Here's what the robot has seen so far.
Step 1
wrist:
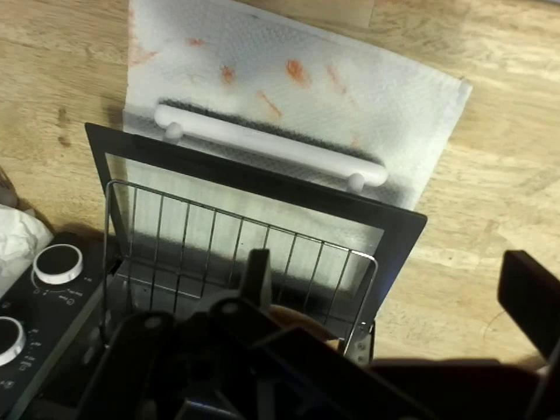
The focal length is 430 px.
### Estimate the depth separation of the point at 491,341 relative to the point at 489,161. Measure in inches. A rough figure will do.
approx. 5 inches

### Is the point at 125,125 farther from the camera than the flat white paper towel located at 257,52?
yes

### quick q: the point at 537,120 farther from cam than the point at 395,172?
no

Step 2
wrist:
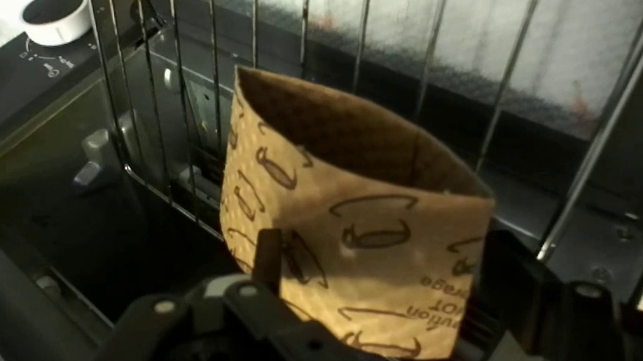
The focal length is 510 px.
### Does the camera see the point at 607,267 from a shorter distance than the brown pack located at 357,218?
no

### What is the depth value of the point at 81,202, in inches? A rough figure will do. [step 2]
approx. 13 inches

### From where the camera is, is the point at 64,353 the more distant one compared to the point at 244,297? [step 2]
yes

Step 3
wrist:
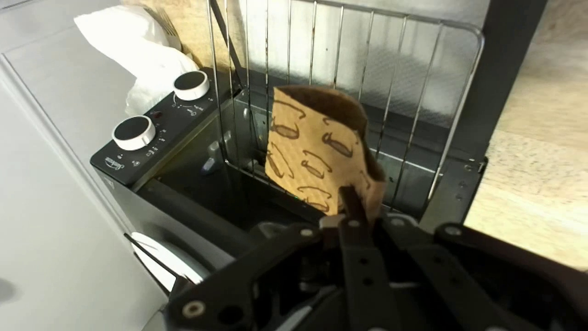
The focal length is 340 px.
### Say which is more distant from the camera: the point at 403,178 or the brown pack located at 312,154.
the point at 403,178

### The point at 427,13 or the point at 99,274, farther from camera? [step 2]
the point at 99,274

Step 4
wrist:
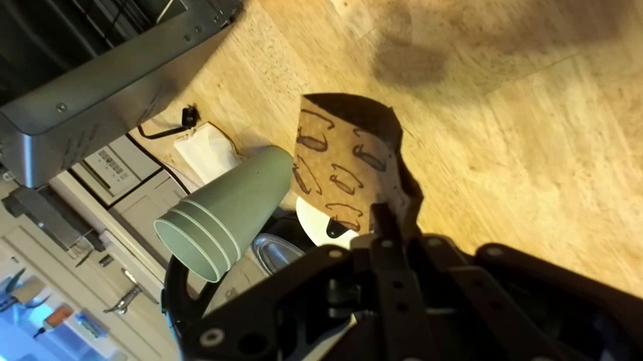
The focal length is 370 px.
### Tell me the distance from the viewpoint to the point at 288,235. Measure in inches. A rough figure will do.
approx. 20 inches

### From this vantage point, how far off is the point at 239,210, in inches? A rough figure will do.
approx. 16 inches

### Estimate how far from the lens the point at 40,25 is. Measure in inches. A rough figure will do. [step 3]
approx. 49 inches

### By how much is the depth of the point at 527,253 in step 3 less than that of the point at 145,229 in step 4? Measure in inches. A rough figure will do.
59 inches

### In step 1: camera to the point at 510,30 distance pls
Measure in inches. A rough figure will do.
approx. 11 inches

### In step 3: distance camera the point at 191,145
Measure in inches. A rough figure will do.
approx. 15 inches

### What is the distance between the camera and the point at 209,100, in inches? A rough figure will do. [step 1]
approx. 15 inches

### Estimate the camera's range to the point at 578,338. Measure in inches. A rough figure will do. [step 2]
approx. 4 inches

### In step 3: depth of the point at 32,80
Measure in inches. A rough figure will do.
approx. 51 inches

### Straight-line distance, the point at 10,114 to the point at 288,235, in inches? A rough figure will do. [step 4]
approx. 13 inches

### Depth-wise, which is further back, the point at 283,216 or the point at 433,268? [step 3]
the point at 283,216

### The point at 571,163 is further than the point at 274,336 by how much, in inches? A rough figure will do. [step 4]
approx. 7 inches

